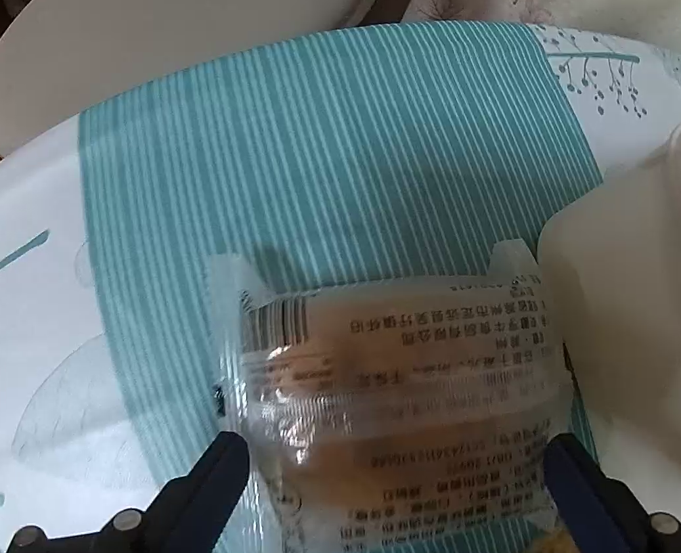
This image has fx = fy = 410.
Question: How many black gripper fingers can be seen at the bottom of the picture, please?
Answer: Two gripper fingers.

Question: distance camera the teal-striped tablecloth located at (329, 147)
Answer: approximately 0.153 m

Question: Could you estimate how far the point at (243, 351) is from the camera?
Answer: approximately 0.108 m

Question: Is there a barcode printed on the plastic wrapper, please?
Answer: Yes, there is.

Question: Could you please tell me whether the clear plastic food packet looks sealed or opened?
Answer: The packet looks sealed.

